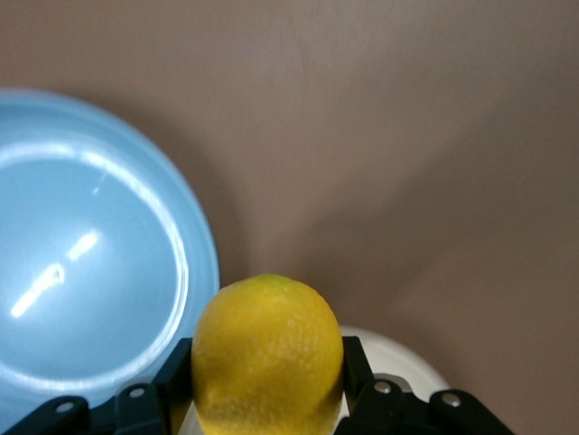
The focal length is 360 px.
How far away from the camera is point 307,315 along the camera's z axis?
12.9 cm

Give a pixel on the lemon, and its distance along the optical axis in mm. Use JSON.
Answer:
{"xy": [269, 356], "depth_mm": 117}

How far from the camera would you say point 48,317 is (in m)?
0.20

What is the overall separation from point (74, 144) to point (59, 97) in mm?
25

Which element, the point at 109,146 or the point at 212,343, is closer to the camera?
the point at 212,343

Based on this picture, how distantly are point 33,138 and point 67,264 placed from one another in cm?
6.8

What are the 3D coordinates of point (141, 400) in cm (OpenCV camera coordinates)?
(-4.5, 5.5, 10.7)

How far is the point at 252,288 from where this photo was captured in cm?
13.6

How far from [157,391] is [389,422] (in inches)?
2.85

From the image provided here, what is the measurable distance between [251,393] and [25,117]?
174 millimetres

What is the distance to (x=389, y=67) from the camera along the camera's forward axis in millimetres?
185

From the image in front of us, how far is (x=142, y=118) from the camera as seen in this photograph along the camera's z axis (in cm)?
18.9

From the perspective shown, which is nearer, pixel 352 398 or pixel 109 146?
pixel 352 398

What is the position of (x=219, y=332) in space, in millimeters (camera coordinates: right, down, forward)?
(-25, 41, 126)

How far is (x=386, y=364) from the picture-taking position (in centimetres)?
20.3

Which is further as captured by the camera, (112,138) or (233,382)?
(112,138)

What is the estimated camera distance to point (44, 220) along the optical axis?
0.19 m

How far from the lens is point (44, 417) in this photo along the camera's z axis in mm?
99
